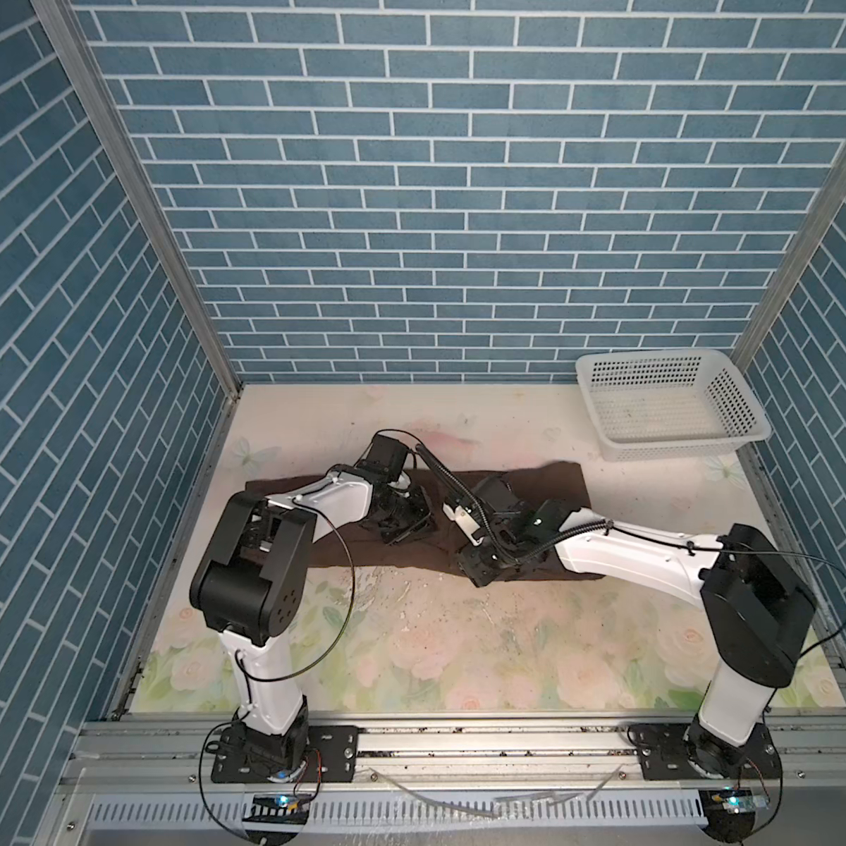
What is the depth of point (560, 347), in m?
1.19
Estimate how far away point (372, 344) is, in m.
1.19
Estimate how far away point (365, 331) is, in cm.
115.3
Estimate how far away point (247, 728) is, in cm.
64.0
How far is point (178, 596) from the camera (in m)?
0.91
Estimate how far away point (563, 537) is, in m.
0.59
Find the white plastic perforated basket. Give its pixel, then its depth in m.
(651, 405), 1.200 m
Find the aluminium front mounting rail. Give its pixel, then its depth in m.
(166, 755), 0.766 m
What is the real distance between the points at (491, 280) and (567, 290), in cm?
16.0
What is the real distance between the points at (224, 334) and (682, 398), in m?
1.05
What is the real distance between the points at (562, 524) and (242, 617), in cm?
36.2
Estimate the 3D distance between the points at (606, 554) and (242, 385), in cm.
100.4
